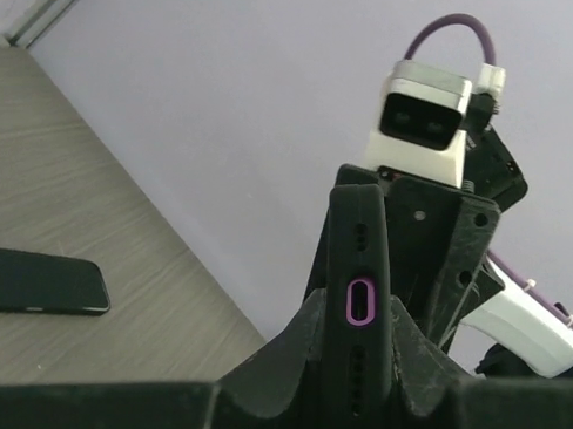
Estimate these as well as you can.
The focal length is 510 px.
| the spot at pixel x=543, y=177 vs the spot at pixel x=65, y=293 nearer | spot at pixel x=65, y=293 |
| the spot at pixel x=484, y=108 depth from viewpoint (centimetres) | 26 |
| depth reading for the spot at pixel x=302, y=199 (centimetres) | 88 |
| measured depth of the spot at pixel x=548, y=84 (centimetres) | 74 |
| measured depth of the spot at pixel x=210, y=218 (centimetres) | 92 |
